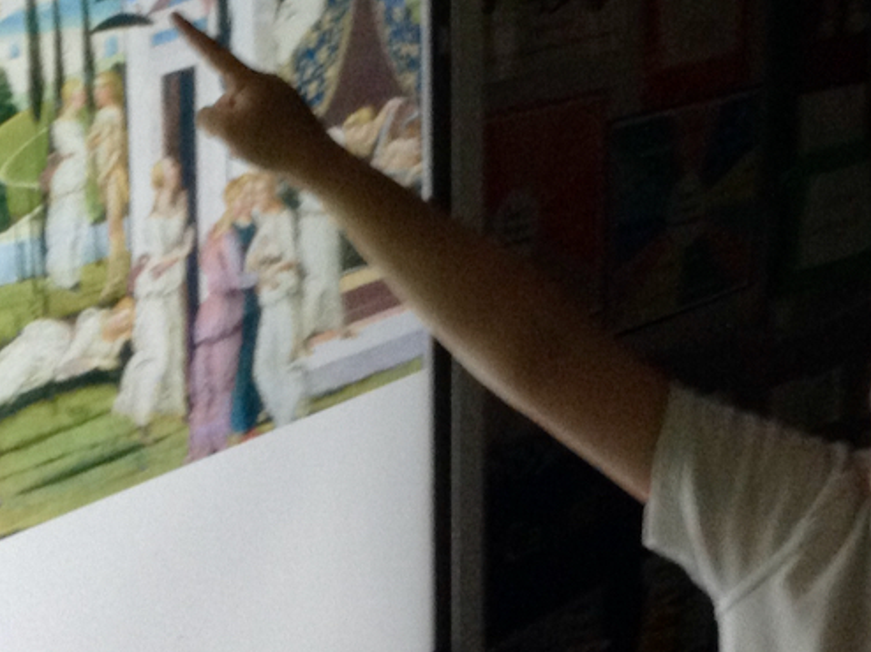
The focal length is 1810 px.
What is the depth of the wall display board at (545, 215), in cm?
130.0
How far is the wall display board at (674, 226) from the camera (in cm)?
144.0
